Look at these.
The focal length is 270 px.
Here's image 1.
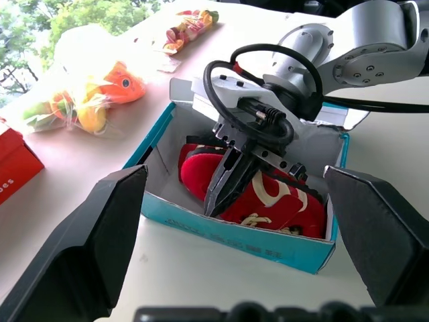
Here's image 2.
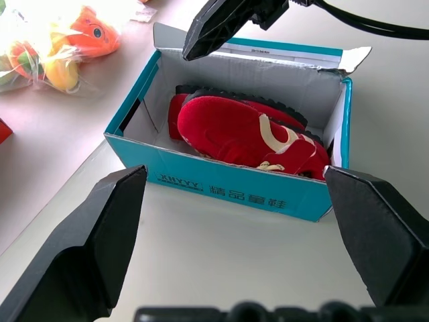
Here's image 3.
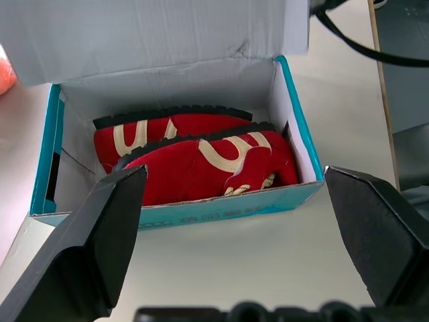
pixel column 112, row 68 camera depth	234mm
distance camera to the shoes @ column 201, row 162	219mm
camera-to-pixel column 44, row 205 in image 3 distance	182mm
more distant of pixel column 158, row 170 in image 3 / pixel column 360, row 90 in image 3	pixel column 360, row 90 in image 3
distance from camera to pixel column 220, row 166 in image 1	250mm
